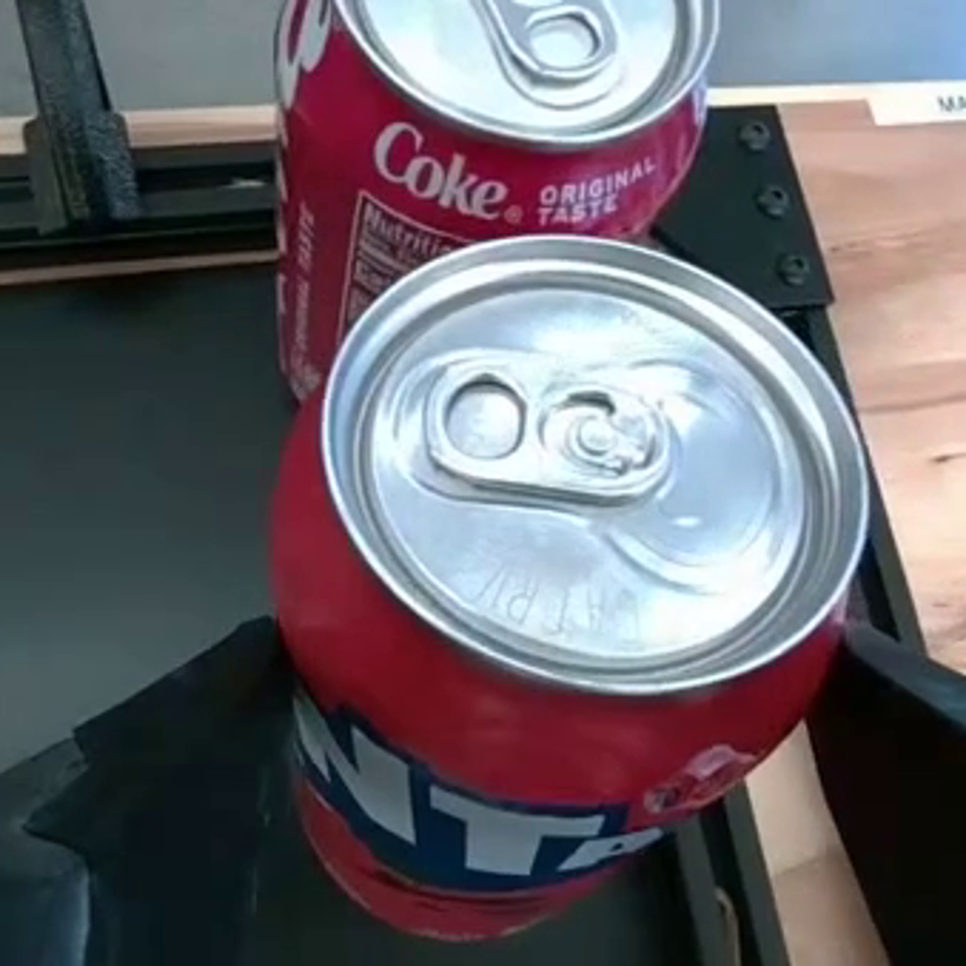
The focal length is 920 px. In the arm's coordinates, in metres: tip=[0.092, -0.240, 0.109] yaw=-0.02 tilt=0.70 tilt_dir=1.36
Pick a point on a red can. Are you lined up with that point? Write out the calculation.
Red can: at (568, 559)
Going straight down, the gripper lands at: (539, 661)
Error right in the picture ~ -0.004 m
Error up in the picture ~ 0.005 m
Picture right, in the arm's axes = (cos(yaw), sin(yaw)) = (cos(-0.02), sin(-0.02)) = (1.000, -0.020)
Picture up, in the arm's axes = (-sin(yaw), cos(yaw)) = (0.020, 1.000)
Move = error right * picture right + error up * picture up = -0.004 * (1.000, -0.020) + 0.005 * (0.020, 1.000) = (-0.004, 0.005) m
Target = tip + move = (0.092, -0.240) + (-0.004, 0.005) = (0.088, -0.235) m
Length of the move = sqrt((-0.004)**2 + 0.005**2) = 0.006 m
Lined up (within 0.02 m)? 0.006 < 0.02, so yes
